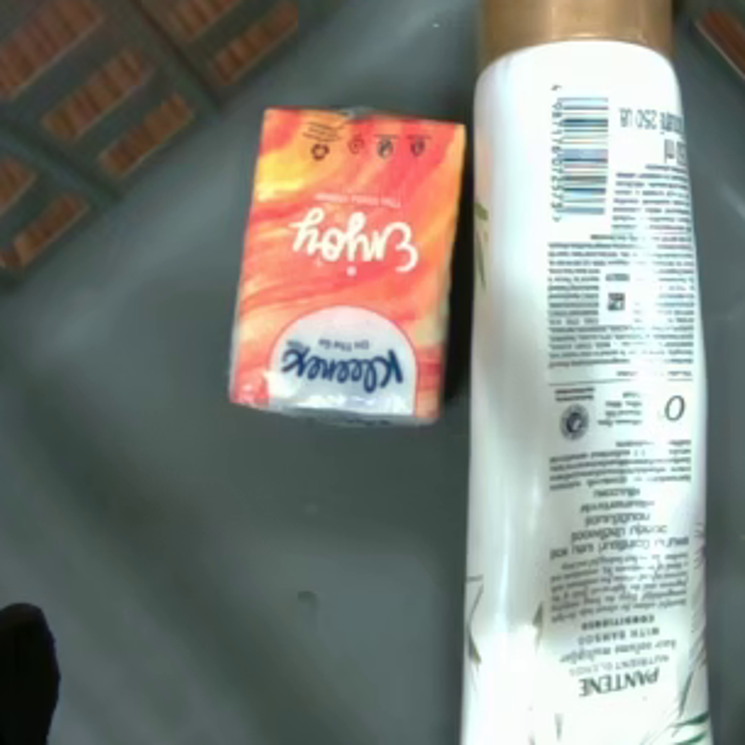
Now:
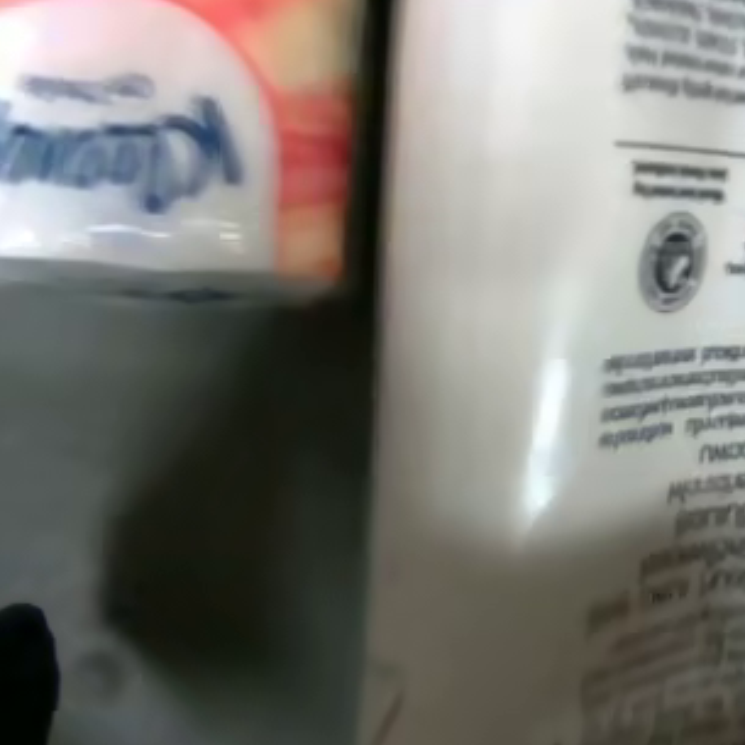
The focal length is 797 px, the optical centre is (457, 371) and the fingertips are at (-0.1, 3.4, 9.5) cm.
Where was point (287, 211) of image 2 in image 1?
[418, 392]
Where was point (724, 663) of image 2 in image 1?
[612, 581]
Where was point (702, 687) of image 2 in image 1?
[603, 590]
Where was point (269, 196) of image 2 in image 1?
[413, 387]
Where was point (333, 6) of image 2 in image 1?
[438, 316]
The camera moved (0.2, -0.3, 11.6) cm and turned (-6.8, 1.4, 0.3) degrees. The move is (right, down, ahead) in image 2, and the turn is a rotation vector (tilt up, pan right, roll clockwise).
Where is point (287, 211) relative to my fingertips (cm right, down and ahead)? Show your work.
Same point in image 1: (418, 392)
Lens distortion: small
Without the rotation = (418, 392) rotated by (6.8, -1.4, -0.3) degrees = (398, 297)
Disparity in x = 398 − 287 = 111 px
Pixels from centre = 398 − 457 = -59 px
Depth = (focal length × move right − pixels from centre × move ahead) ÷ disparity = (797 × 0.2 − (-59) × 11.6) ÷ 111 = (159.4 − (-684.4)) ÷ 111 = 843.8 ÷ 111 = 7.6 cm
Right of the camera = (x − centre x) × depth ÷ focal length = (287 − 457) × 7.6 ÷ 797 = -1.6 cm
Down from the camera = (y − centre y) × depth ÷ focal length = (211 − 371) × 7.6 ÷ 797 = -1.5 cm
Offset = (right, down, depth) − fingertips = (-1.6, -1.5, 7.6) − (-0.1, 3.4, 9.5) = (-1.5, -4.9, -1.9) cm
Is that point where the fingertips would close? no
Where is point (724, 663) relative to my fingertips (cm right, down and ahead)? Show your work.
Same point in image 1: (612, 581)
Lens distortion: small
Without the rotation = (612, 581) rotated by (6.8, -1.4, -0.3) degrees = (589, 481)
Disparity in y = 481 − 663 = -182 px
Pixels from centre = 481 − 371 = 110 px
Depth = (focal length × move down − pixels from centre × move ahead) ÷ disparity = (797 × (-0.3) − 110 × 11.6) ÷ (-182) = (-239.1 − 1276) ÷ (-182) = -1515.1 ÷ (-182) = 8.3 cm
Right of the camera = (x − centre x) × depth ÷ focal length = (724 − 457) × 8.3 ÷ 797 = 2.8 cm
Down from the camera = (y − centre y) × depth ÷ focal length = (663 − 371) × 8.3 ÷ 797 = 3.0 cm
Offset = (right, down, depth) − fingertips = (2.8, 3.0, 8.3) − (-0.1, 3.4, 9.5) = (2.9, -0.4, -1.2) cm
Is that point where the fingertips would close? maybe
